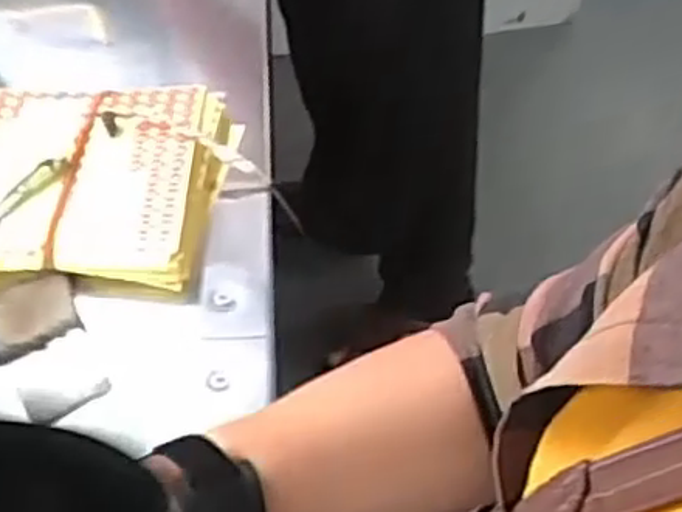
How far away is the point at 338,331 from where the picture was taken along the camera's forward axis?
1.539 metres

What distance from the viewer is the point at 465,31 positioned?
3.824 feet

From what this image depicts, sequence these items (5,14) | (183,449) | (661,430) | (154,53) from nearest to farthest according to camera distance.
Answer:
(661,430), (183,449), (5,14), (154,53)

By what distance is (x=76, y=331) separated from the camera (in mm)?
588

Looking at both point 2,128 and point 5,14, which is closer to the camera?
point 2,128

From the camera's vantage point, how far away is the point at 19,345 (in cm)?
58.1

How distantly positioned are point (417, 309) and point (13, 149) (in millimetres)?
955

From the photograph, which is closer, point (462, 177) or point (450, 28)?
point (450, 28)

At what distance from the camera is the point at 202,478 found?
1.300 ft

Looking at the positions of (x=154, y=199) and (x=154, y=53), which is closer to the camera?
(x=154, y=199)

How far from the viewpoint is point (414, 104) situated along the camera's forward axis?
1209 mm

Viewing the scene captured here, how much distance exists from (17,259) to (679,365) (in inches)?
17.49

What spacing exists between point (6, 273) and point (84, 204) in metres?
0.067

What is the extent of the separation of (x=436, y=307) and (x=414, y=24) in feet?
1.699

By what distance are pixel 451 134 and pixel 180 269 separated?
0.693 meters

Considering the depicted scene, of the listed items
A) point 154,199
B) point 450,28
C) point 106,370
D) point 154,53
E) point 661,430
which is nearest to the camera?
point 661,430

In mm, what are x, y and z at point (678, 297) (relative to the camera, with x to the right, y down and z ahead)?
(99, 12, 292)

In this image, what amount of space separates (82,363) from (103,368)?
0.013 metres

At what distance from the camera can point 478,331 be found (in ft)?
1.533

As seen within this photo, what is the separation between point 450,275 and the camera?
4.965ft

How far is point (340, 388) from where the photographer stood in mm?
458

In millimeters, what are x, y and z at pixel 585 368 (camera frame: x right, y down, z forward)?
(77, 36, 312)

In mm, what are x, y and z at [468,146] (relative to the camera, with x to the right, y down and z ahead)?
(165, -141, 1268)
